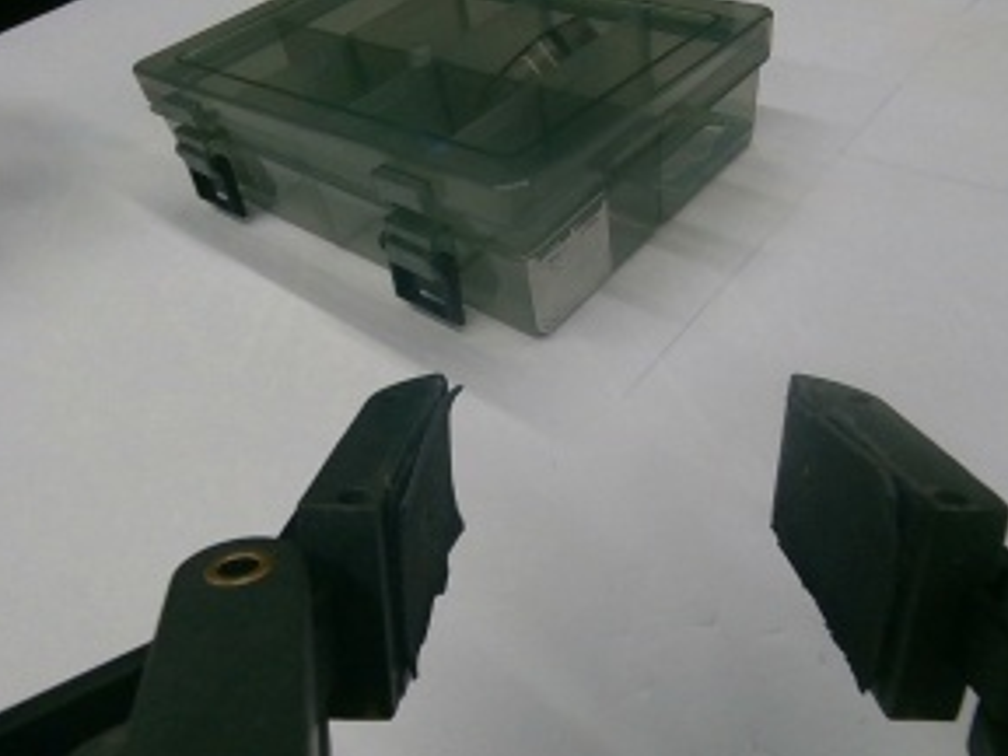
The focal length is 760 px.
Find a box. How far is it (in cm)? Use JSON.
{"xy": [358, 141], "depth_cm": 21.5}
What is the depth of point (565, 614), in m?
0.17
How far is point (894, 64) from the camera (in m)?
0.30
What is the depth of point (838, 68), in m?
0.31
